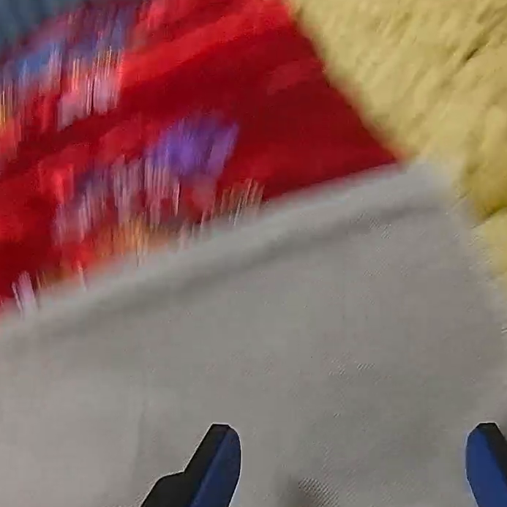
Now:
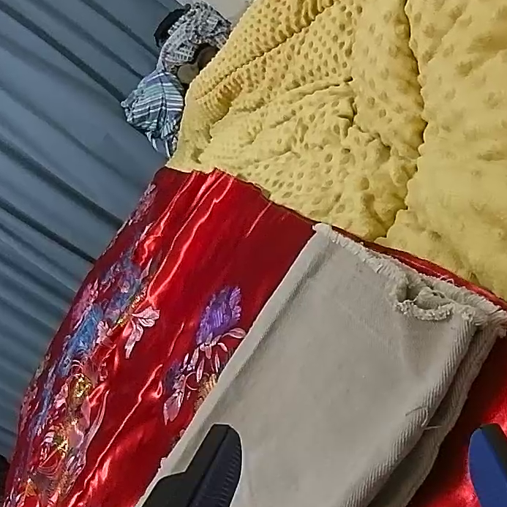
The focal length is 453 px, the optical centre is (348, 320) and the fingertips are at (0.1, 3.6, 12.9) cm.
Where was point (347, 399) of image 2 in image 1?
[356, 421]
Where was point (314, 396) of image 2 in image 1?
[306, 383]
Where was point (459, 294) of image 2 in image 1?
out of view
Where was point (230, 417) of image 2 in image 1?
[158, 317]
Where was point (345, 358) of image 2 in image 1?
[378, 370]
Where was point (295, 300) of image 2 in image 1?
[339, 241]
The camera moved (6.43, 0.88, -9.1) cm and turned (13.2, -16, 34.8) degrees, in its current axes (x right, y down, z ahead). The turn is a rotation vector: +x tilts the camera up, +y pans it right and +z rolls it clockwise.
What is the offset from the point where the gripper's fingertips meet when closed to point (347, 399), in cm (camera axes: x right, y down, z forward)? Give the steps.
Match in image 1: (356, 421)
Lens distortion: small
With the camera's turn undone = (356, 421) rotated by (-13.2, 16, -34.8) degrees = (585, 475)
Shift in x = 585 − 347 = 238 px
Pixels from centre = 585 − 348 = 237 px
Depth = (focal length × move right − pixels from centre × move ahead) ÷ shift = (453 × 6.43 − 237 × (-9.1)) ÷ 238 = (2912.79 − (-2156.7)) ÷ 238 = 5069.49 ÷ 238 = 21.3 cm
Right of the camera = (x − centre x) × depth ÷ focal length = (347 − 348) × 21.3 ÷ 453 = 0.0 cm
Down from the camera = (y − centre y) × depth ÷ focal length = (399 − 320) × 21.3 ÷ 453 = 3.7 cm
From the fingertips = (right, down, depth) − fingertips = (0.0, 3.7, 21.3) − (0.1, 3.6, 12.9) = (-0.1, 0.1, 8.4) cm
Between the fingers? no
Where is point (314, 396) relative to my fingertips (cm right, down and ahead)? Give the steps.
Match in image 1: (306, 383)
Lens distortion: small
With the camera's turn undone = (306, 383) rotated by (-13.2, 16, -34.8) degrees = (509, 467)
Shift in x = 509 − 314 = 195 px
Pixels from centre = 509 − 348 = 161 px
Depth = (focal length × move right − pixels from centre × move ahead) ÷ shift = (453 × 6.43 − 161 × (-9.1)) ÷ 195 = (2912.79 − (-1465.1)) ÷ 195 = 4377.89 ÷ 195 = 22.5 cm
Right of the camera = (x − centre x) × depth ÷ focal length = (314 − 348) × 22.5 ÷ 453 = -1.7 cm
Down from the camera = (y − centre y) × depth ÷ focal length = (396 − 320) × 22.5 ÷ 453 = 3.8 cm
From the fingertips = (right, down, depth) − fingertips = (-1.7, 3.8, 22.5) − (0.1, 3.6, 12.9) = (-1.8, 0.2, 9.6) cm
Between the fingers? no
